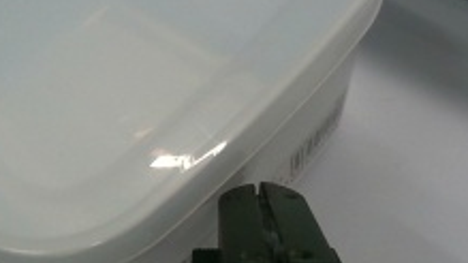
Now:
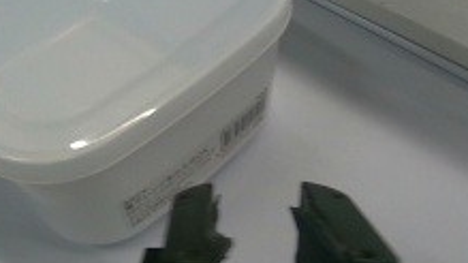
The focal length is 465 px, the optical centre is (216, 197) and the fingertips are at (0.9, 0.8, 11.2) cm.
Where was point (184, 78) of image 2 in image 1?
[256, 95]
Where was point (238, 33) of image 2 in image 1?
[317, 30]
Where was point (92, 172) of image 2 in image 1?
[136, 253]
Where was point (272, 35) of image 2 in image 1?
[363, 23]
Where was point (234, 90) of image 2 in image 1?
[315, 103]
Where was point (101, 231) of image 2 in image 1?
out of view
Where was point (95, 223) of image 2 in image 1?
out of view
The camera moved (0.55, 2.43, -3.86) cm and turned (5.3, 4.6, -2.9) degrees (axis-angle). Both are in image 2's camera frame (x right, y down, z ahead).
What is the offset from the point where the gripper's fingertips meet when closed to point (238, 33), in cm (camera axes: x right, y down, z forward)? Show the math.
Match in image 1: (317, 30)
Lens distortion: small
Corrected for the turn = (317, 30) rotated by (-5.3, -4.6, 2.9) degrees = (283, 83)
Parallax in y = 83 - 33 = 50 px
Pixels from centre = 83 - 197 = -114 px
Depth = (focal length · move down - pixels from centre · move ahead) / parallax = (465 · 2.43 - (-114) · (-3.86)) / 50 = (1129.95 - 440.04) / 50 = 689.91 / 50 = 13.8 cm
Right of the camera = (x - centre x) · depth / focal length = (238 - 216) · 13.8 / 465 = 0.7 cm
Down from the camera = (y - centre y) · depth / focal length = (33 - 197) · 13.8 / 465 = -4.9 cm
From the fingertips = (right, down, depth) - fingertips = (0.7, -4.9, 13.8) - (0.9, 0.8, 11.2) = (-0.2, -5.7, 2.6) cm
Is that point where the fingertips would close? no
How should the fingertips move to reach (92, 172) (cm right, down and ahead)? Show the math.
Match in image 1: (136, 253)
Lens distortion: small
Corrected for the turn = (136, 253) rotated by (-5.3, -4.6, 2.9) degrees = (91, 293)
Parallax in y = 293 - 172 = 121 px
Pixels from centre = 293 - 197 = 96 px
Depth = (focal length · move down - pixels from centre · move ahead) / parallax = (465 · 2.43 - 96 · (-3.86)) / 121 = (1129.95 - (-370.56)) / 121 = 1500.51 / 121 = 12.4 cm
Right of the camera = (x - centre x) · depth / focal length = (92 - 216) · 12.4 / 465 = -3.3 cm
Down from the camera = (y - centre y) · depth / focal length = (172 - 197) · 12.4 / 465 = -0.7 cm
From the fingertips = (right, down, depth) - fingertips = (-3.3, -0.7, 12.4) - (0.9, 0.8, 11.2) = (-4.2, -1.5, 1.2) cm
Is that point where the fingertips would close? no
